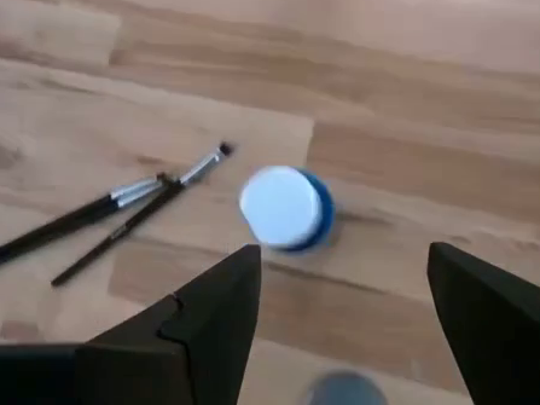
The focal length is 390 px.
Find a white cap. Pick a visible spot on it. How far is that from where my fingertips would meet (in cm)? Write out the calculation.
Where the fingertips would meet: pixel (353, 258), depth ≈ 10.9 cm
White cap: pixel (280, 206), depth ≈ 13.2 cm
Ahead = object depth − fingertip depth = 13.2 − 10.9 = 2.3 cm
Right of the fingertips ≈ -2.2 cm
Down from the fingertips ≈ -1.4 cm
Straight-line distance = √(ahead² + right² + down²) = √(2.3² + (-2.2)² + (-1.4)²) = 3.5 cm
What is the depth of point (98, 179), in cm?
25.2
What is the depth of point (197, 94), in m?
0.25
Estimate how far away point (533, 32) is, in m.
0.23
